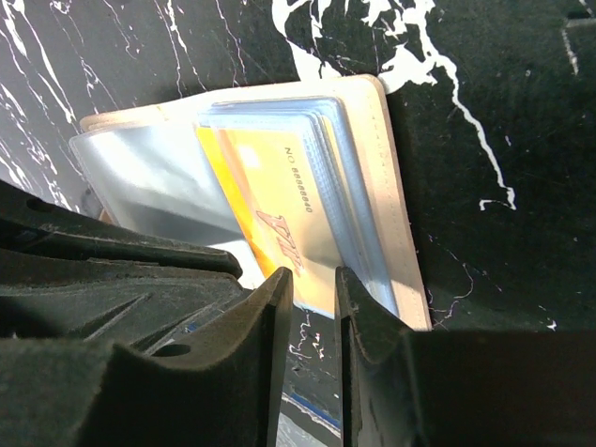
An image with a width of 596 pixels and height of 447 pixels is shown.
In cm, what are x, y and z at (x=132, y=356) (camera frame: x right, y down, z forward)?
(-1.6, 1.3, 4.1)

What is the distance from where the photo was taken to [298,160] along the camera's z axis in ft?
0.418

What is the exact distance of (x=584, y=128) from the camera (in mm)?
84

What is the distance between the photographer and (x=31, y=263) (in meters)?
0.144

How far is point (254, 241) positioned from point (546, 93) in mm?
120

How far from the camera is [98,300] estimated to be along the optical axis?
6.18 inches

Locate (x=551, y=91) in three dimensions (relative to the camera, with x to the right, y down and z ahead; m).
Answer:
(0.056, -0.029, 0.085)

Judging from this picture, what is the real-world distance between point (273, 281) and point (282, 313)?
1.3cm

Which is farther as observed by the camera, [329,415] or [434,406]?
[329,415]

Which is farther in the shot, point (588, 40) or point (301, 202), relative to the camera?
point (301, 202)

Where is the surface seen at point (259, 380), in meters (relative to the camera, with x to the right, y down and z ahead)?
(-0.009, 0.038, 0.098)

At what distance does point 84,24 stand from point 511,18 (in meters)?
0.186

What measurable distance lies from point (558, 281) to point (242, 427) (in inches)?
3.67

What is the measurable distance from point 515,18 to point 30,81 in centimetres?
29.7

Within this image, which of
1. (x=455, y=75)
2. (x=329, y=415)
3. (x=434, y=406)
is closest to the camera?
(x=434, y=406)

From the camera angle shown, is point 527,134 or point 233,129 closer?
point 527,134

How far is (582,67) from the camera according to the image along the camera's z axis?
7.8 centimetres

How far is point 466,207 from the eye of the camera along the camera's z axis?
11.6 centimetres

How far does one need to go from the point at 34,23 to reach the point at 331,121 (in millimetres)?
198

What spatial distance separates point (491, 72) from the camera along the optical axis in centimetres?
9.1

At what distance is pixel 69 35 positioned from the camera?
8.19 inches

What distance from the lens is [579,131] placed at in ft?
0.280

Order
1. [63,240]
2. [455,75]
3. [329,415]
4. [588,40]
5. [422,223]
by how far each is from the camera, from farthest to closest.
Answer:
[329,415] > [63,240] > [422,223] > [455,75] > [588,40]
